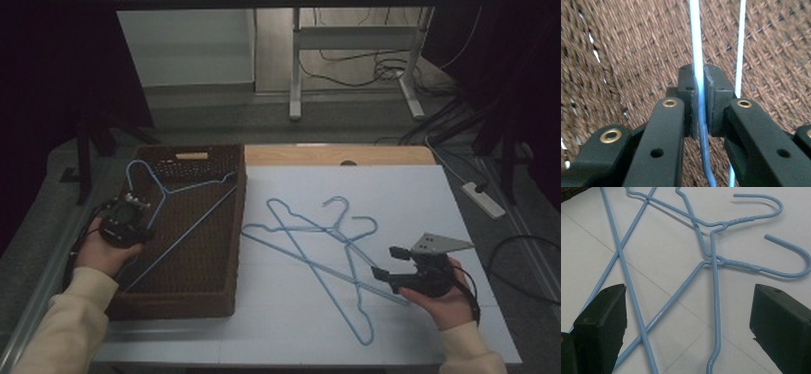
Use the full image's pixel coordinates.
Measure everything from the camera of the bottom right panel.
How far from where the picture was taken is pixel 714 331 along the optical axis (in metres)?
0.172

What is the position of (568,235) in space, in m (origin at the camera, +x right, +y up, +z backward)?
(-0.149, 0.057, -0.259)

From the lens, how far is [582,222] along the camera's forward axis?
0.274 metres

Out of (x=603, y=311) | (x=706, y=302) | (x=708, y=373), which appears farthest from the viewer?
(x=706, y=302)

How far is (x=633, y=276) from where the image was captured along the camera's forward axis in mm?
212

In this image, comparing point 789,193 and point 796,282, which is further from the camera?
point 789,193

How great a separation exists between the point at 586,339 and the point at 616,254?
178 millimetres

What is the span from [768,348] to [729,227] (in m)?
0.187

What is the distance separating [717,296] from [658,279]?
0.194 ft

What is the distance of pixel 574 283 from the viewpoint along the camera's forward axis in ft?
0.684

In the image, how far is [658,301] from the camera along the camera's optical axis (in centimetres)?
19.1

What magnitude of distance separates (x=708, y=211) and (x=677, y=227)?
4.9 centimetres

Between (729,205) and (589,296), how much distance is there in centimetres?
20.3

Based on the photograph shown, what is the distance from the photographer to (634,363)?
0.512ft

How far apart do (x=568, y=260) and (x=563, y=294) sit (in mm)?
47

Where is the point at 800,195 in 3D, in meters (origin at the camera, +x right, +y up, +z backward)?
(0.147, 0.109, -0.290)

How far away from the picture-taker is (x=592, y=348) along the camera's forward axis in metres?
0.065

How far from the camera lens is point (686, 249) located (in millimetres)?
234

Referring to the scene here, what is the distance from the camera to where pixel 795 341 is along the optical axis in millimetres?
75

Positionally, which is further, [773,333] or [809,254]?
[809,254]

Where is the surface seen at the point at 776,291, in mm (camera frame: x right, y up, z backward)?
(40, -5, -97)

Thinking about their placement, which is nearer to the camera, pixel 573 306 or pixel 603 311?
pixel 603 311

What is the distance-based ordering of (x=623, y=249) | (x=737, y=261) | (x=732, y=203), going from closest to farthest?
(x=737, y=261), (x=623, y=249), (x=732, y=203)
